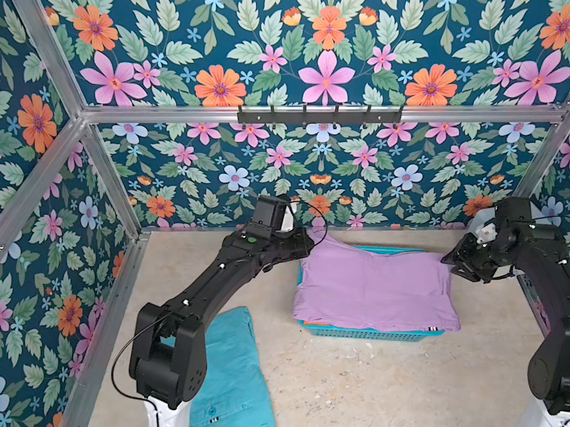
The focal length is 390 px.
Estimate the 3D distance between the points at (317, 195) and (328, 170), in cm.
9.5
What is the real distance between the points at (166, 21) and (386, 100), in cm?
52.2
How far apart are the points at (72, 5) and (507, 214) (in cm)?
96.4
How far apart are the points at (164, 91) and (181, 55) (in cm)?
10.3
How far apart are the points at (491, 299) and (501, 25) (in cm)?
66.9
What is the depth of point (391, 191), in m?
1.165
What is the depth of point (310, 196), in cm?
117.1
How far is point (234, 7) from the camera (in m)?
0.784
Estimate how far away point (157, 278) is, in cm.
111.8
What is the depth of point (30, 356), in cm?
81.9
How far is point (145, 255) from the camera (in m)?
1.172
